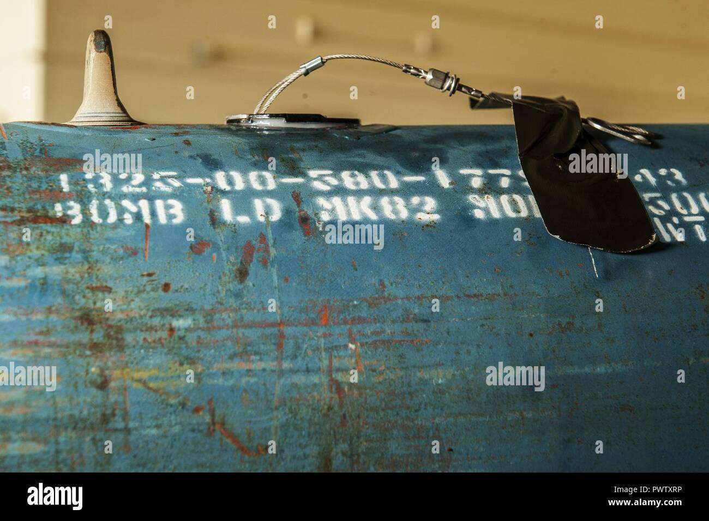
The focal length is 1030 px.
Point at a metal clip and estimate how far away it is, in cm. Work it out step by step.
Location: (623, 131)
Endpoints: (581, 120), (658, 136)
Size in the image = sqrt((658 - 581)^2 + (136 - 120)^2) = 79 px
Actual size: about 5.1 cm
Depth = focal length * actual size / size in the image = 1030 * 5.1 / 79 = 66.5 cm
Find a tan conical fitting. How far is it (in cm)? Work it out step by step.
Location: (101, 87)
Endpoints: (96, 30), (103, 125)
Size in the image = sqrt((103 - 96)^2 + (125 - 30)^2) = 95 px
Actual size: about 6.4 cm
Depth = focal length * actual size / size in the image = 1030 * 6.4 / 95 = 69.4 cm
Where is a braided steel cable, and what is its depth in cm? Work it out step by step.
Location: (304, 70)
Endpoints: (254, 108), (396, 61)
Size in the image = sqrt((396 - 254)^2 + (108 - 61)^2) = 150 px
Actual size: about 10.5 cm
Depth = focal length * actual size / size in the image = 1030 * 10.5 / 150 = 72.1 cm
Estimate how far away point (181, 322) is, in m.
0.581
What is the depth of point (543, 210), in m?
0.621
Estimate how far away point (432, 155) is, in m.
0.648
